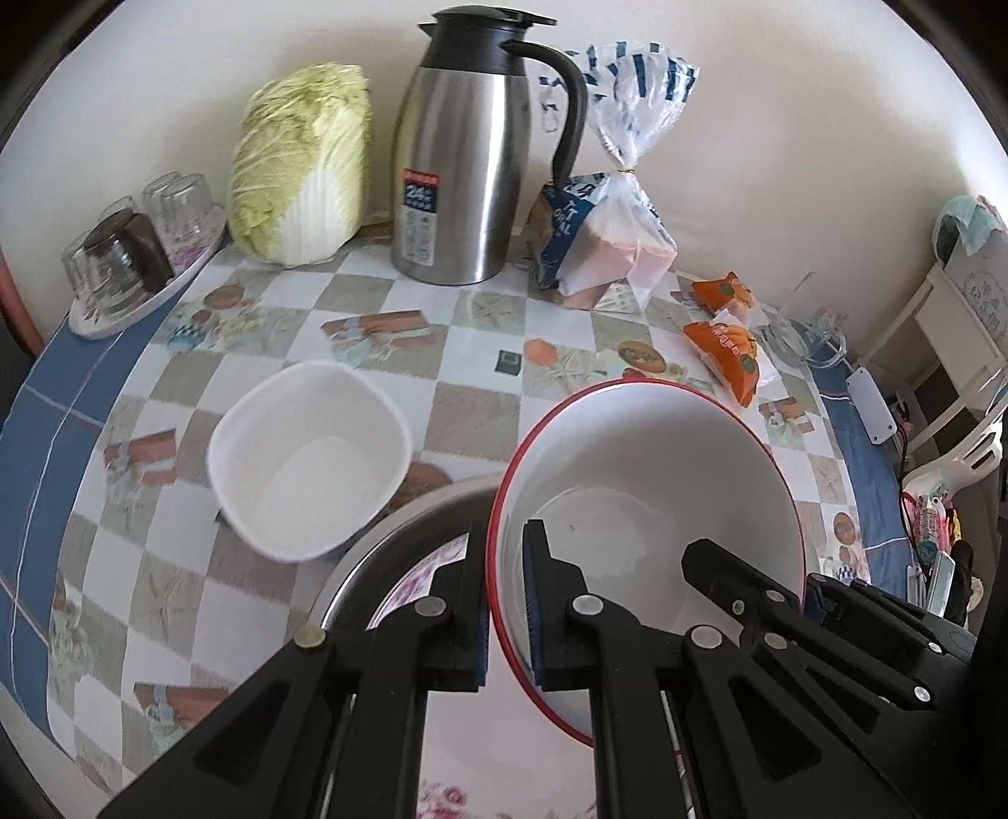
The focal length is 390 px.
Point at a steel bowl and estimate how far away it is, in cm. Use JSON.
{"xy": [404, 536], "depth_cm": 17.7}
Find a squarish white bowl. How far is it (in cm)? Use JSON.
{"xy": [309, 460], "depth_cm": 24.4}
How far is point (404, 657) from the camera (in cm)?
6.3
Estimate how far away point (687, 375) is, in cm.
35.3
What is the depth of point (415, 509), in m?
0.183
